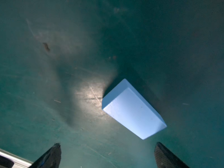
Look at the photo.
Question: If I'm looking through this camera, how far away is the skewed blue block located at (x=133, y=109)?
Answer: 8 cm

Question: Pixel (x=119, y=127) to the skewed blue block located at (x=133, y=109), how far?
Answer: 5 cm

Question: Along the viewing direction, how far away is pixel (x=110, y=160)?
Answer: 16 cm

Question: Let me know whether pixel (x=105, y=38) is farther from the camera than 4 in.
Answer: Nope

